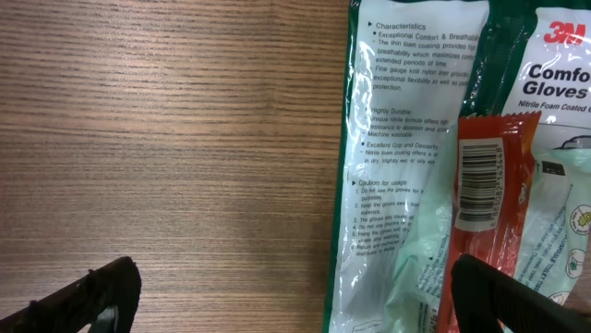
**From the camera's perspective on the wrist, up or down to point at the red packet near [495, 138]? Answer in a sentence.**
Go up.

**how far left right up down to get on the package near [530, 77]
A rough figure will do. Answer in a sentence.**
Shift 10 cm right and 5 cm up.

**From the tips of the fingers, how far forward along the approach axis is the red packet? A rough figure will do. Tell me briefly.**
About 2 cm along the axis.

**Horizontal alignment with the pack near [413, 37] requires moving which way, left or right? Tell me briefly.**
Right.

